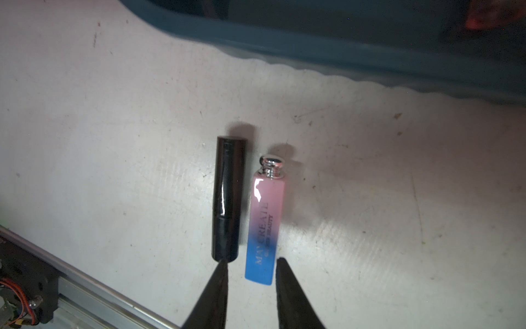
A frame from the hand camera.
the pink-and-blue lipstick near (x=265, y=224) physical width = 2.0cm
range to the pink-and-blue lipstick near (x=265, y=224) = 11.8cm
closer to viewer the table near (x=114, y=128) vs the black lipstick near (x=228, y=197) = the black lipstick
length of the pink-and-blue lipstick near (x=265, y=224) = 8.1cm
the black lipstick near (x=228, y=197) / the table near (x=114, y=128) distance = 11.7cm
